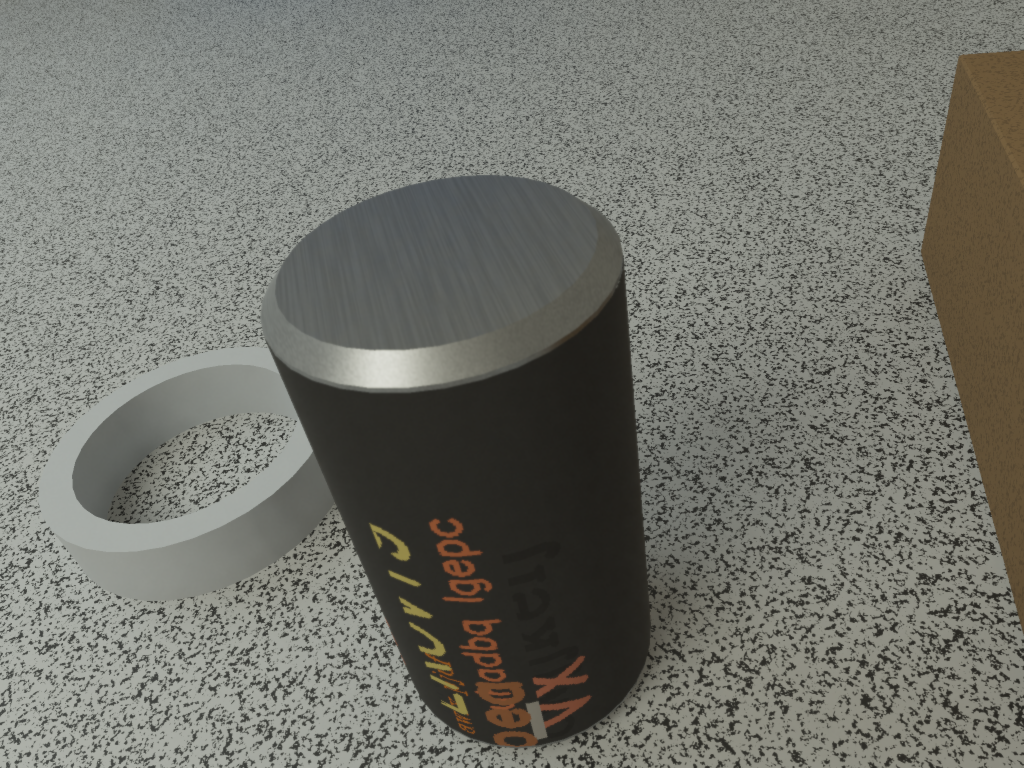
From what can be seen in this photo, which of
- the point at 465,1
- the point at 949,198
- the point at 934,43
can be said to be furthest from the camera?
the point at 465,1

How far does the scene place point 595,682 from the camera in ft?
0.608

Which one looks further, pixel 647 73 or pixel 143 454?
pixel 647 73

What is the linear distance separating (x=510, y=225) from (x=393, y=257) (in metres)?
0.022

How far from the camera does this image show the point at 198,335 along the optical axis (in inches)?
14.41

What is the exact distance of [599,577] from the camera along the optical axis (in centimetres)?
16.6

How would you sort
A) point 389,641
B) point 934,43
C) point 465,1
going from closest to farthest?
point 389,641, point 934,43, point 465,1

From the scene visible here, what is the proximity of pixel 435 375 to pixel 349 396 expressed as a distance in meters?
0.015

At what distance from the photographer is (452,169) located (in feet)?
1.509

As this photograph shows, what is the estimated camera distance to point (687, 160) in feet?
1.393

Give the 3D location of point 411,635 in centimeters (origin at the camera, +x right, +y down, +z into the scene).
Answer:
(-2.2, 5.4, 17.6)

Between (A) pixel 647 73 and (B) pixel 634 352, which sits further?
(A) pixel 647 73

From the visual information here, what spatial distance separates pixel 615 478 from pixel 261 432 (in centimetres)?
18.9

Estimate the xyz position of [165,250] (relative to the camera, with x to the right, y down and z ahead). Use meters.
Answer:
(-0.186, -0.072, 0.436)

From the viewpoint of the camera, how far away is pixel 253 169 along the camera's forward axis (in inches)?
19.84

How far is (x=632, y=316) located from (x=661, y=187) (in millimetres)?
109

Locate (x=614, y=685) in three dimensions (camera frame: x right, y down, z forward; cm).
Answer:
(2.4, 7.1, 19.2)

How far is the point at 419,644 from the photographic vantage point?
0.176 meters

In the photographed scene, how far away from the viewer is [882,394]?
0.272 meters

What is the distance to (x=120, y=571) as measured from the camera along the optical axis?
243mm

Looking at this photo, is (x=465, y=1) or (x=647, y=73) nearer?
(x=647, y=73)

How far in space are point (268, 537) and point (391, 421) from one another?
141 millimetres
